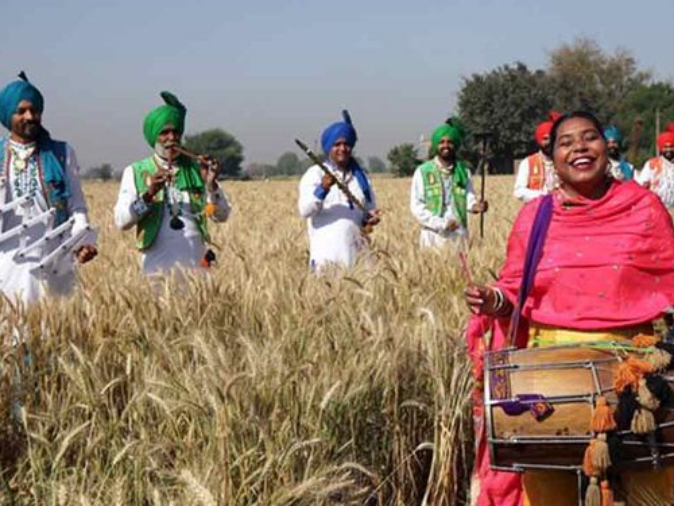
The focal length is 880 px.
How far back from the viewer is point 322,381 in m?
2.47

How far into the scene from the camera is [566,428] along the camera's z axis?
224 cm

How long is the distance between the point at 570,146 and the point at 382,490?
1.21 m

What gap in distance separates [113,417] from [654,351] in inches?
58.1

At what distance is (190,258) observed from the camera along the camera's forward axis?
4.75 metres

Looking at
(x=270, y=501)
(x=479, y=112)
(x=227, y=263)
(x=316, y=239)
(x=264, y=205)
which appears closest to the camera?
(x=270, y=501)

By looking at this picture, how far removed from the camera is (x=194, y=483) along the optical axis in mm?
1837

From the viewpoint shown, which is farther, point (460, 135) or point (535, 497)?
point (460, 135)

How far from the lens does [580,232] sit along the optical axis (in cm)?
262

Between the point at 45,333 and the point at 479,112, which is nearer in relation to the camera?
the point at 45,333

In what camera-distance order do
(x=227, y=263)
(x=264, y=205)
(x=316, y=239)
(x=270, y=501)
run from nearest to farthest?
(x=270, y=501)
(x=227, y=263)
(x=316, y=239)
(x=264, y=205)

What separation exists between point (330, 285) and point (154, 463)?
1464 mm

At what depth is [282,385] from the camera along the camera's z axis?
7.80ft

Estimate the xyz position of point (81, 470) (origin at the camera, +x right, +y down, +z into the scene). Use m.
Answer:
(-0.67, 0.57, 2.31)

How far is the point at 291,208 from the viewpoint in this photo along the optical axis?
19047mm

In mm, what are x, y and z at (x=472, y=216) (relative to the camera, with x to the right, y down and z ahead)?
(1999, -537, 12914)

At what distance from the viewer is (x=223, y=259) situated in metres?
5.09

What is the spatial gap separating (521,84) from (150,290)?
6177 centimetres

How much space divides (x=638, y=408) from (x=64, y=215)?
298 cm

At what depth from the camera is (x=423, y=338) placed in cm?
287

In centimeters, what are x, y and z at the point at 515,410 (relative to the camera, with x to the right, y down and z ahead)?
(46, 41, 226)

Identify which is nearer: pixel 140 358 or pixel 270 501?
pixel 270 501

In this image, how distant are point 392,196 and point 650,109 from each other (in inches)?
2025
